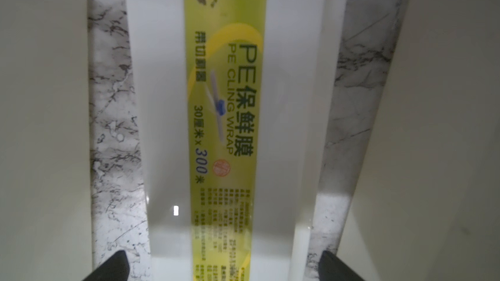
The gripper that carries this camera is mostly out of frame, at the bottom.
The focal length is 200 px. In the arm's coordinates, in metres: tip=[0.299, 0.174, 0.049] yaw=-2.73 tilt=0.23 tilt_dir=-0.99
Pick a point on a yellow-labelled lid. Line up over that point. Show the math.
Yellow-labelled lid: pixel (224, 119)
Spot straight below the gripper: (226, 252)
Gap right in the image ≈ -0.001 m
Gap up in the image ≈ 0.065 m
Image right, in the arm's axes = (cos(yaw), sin(yaw)) = (cos(-2.73), sin(-2.73)) = (-0.916, -0.400)
Image up, in the arm's axes = (-sin(yaw), cos(yaw)) = (0.400, -0.916)
Move = gap right · image right + gap up · image up = -0.001 · (-0.916, -0.400) + 0.065 · (0.400, -0.916) = (0.027, -0.059) m
Goal = tip + move = (0.299, 0.174) + (0.027, -0.059) = (0.326, 0.115) m
Distance to move = √(0.027² + (-0.059)²) = 0.065 m
Lined up to begin with (within 0.02 m)? 0.065 ≥ 0.02, so no
